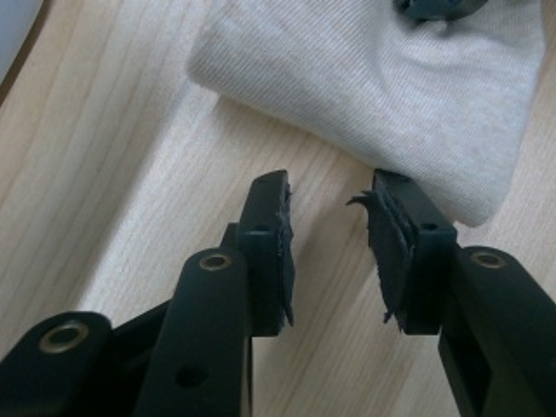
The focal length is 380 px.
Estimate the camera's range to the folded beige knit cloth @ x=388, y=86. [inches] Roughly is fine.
3 in.
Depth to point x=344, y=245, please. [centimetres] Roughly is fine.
11 cm.
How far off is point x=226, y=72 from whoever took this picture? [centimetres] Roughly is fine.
8 cm.
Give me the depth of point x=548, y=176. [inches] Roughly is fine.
4 in.
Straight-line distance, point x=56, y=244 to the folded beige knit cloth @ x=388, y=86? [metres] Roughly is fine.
0.10 m.
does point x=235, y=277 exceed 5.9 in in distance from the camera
No.
